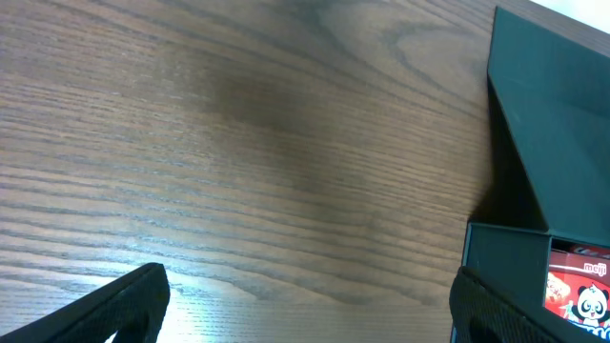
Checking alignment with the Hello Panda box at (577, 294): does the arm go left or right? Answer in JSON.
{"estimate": "right"}

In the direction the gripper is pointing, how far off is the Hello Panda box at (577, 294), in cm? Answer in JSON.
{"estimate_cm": 10.4}

